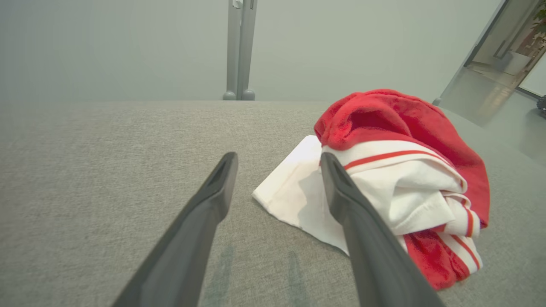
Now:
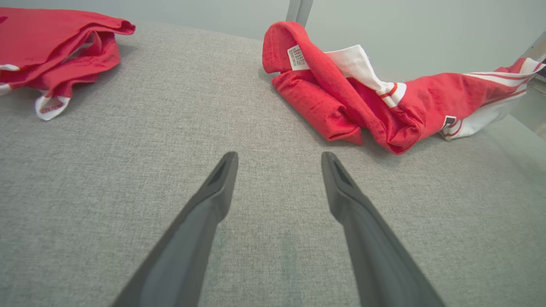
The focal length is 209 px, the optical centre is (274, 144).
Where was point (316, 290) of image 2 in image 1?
out of view
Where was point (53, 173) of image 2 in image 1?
out of view
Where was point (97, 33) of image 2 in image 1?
out of view
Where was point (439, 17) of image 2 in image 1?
[386, 32]
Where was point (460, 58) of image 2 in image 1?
[412, 67]
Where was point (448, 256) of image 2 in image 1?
out of view
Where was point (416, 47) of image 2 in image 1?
[368, 64]
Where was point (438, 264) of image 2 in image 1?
out of view
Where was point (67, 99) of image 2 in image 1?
out of view
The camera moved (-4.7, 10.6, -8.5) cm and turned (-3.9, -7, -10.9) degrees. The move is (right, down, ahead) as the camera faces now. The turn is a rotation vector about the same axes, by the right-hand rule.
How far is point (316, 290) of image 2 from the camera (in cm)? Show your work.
Same point in image 1: out of view, so can't triangulate
Depth ≈ 13.2 cm
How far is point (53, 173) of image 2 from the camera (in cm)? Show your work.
Same point in image 1: out of view, so can't triangulate
Depth ≈ 13.4 cm
